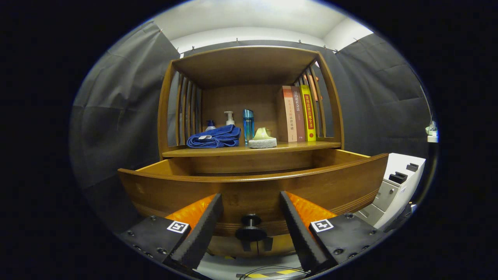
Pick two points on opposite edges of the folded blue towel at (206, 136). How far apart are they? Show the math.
Actual size ≈ 20.7 cm
Edges: (187, 138), (240, 135)
Apparent size = √((240 − 187)² + (138 − 135)²) = 53 px
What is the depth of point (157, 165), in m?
0.277
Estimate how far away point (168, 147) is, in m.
0.369
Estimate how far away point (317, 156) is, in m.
0.454
